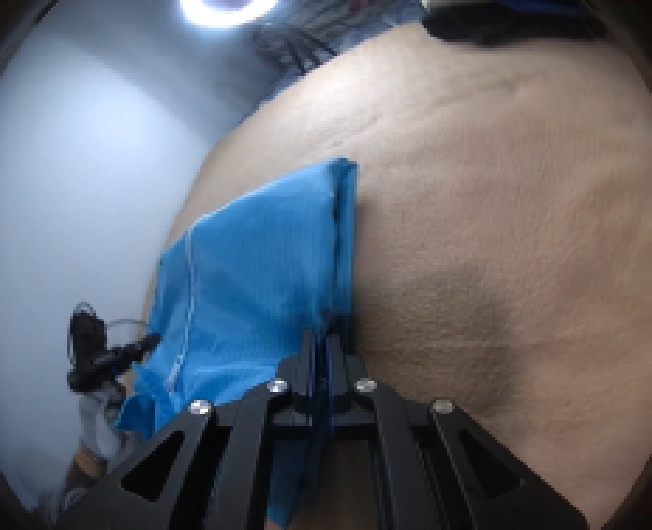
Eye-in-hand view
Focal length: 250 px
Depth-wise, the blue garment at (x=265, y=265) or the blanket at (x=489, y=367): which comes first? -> The blanket.
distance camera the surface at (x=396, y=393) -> 7.1 cm.
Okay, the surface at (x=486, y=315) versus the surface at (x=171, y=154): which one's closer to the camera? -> The surface at (x=486, y=315).
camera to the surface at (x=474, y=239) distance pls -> 10.3 cm.
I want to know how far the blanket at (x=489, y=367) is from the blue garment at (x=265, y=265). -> 13.4 cm.
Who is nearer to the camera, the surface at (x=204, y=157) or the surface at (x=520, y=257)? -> The surface at (x=520, y=257).
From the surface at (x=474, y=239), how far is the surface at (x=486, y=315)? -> 3.8 cm.
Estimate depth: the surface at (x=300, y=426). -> 6.6 cm.
